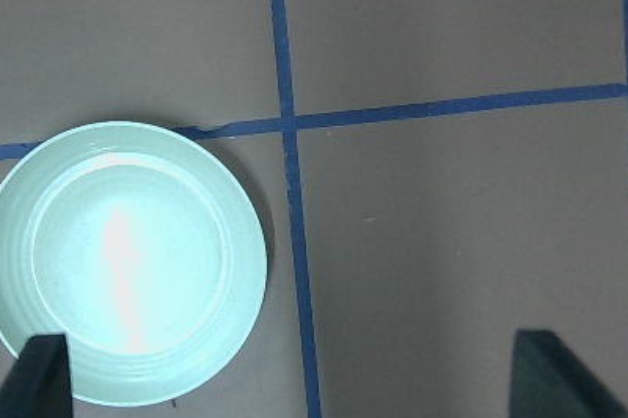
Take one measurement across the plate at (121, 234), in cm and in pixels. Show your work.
Physical size ≈ 19.8 cm
Edges: (3, 180), (242, 342)
Size in the image = √((242 - 3)² + (342 - 180)²) = 289 px
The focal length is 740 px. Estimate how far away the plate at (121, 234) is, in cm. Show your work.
Depth = focal length × physical size / size in the image = 740 × 19.8 / 289 = 50.7 cm
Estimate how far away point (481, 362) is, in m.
0.525
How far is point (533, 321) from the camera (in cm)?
52.2
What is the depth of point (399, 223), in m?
0.517
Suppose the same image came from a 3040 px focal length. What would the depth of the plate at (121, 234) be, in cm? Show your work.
Depth = focal length × physical size / size in the image = 3040 × 19.8 / 289 = 208.3 cm
